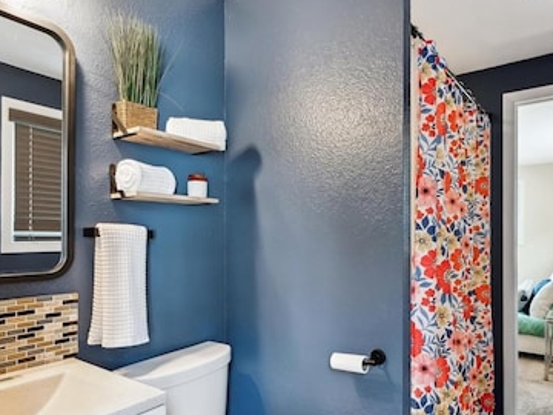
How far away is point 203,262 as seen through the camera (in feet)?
5.87

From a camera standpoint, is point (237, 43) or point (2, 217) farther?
point (237, 43)

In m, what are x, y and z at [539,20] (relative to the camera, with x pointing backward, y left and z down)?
(-2.23, -1.38, -0.97)

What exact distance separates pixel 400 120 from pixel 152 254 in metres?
1.03

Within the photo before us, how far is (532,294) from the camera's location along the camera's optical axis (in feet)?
14.7

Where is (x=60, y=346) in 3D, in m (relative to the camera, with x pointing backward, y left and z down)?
(-1.30, 0.69, 0.45)

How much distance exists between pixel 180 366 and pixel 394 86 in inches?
48.6

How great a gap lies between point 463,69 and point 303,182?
1900mm

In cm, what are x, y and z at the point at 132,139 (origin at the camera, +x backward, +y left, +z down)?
(-149, 51, -24)

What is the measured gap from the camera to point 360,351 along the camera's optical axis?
145 centimetres

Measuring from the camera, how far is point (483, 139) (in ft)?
8.40

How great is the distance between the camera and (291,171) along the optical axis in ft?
5.52

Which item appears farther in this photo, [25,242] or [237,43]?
[237,43]

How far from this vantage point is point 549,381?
3.50 m

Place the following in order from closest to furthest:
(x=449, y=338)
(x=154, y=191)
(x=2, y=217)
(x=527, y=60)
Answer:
(x=2, y=217) < (x=154, y=191) < (x=449, y=338) < (x=527, y=60)

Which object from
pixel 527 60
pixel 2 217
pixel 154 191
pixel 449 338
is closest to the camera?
pixel 2 217

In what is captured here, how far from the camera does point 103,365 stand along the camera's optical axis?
141 centimetres

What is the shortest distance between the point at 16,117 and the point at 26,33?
0.27 metres

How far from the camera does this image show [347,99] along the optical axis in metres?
1.55

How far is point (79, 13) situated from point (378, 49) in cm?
103

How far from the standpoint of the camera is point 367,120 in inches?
58.9

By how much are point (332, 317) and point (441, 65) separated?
116cm

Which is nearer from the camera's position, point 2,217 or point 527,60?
point 2,217
